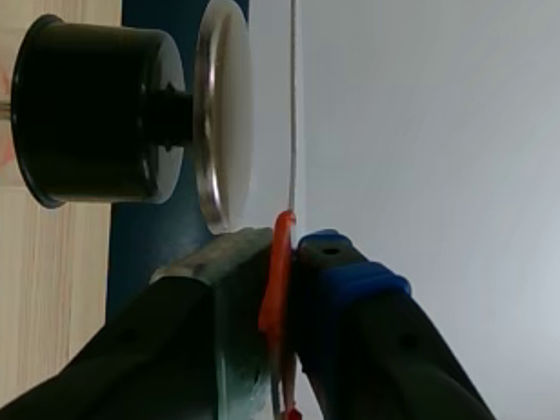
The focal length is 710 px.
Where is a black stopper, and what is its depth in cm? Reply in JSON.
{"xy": [100, 108], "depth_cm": 13.6}
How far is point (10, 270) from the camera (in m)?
0.395
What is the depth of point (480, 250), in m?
1.639
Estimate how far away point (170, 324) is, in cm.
9.1
